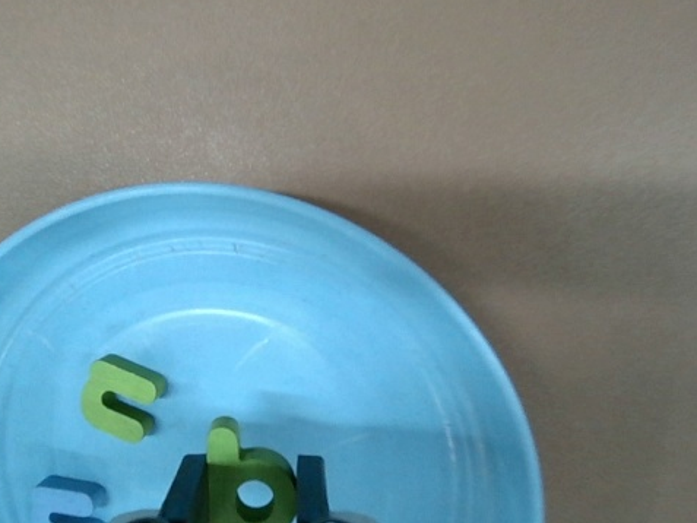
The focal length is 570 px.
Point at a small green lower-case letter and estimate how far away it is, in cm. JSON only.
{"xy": [117, 377], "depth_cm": 18.2}
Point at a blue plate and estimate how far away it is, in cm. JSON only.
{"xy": [284, 322], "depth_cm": 17.9}
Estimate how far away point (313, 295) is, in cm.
17.4
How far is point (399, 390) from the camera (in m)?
0.18
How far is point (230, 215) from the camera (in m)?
0.16
